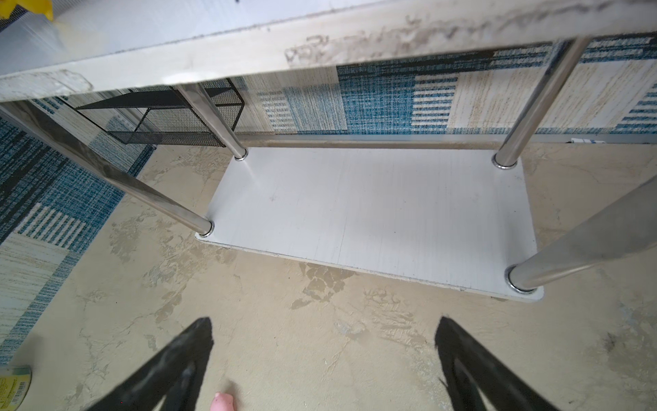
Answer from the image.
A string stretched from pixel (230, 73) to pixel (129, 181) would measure 28 cm.
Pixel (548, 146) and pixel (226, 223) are 57 cm apart.
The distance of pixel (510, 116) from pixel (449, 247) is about 30 cm.
